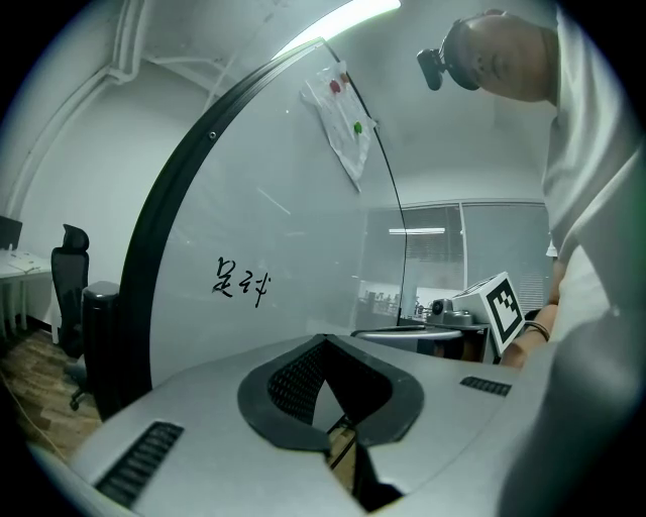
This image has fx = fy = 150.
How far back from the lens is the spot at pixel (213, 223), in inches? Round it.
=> 3 in
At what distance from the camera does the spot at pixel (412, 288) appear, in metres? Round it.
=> 1.57 m
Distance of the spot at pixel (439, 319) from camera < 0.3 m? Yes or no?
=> yes
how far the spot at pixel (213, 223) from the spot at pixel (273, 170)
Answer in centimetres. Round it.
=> 7 cm
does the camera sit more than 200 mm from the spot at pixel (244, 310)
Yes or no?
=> no
